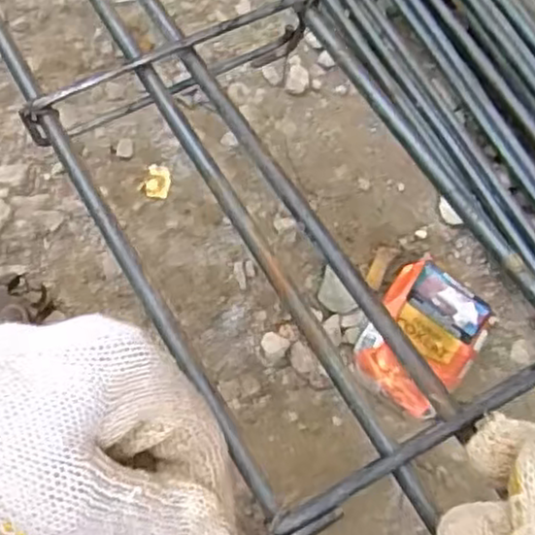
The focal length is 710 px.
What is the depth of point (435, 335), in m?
0.445
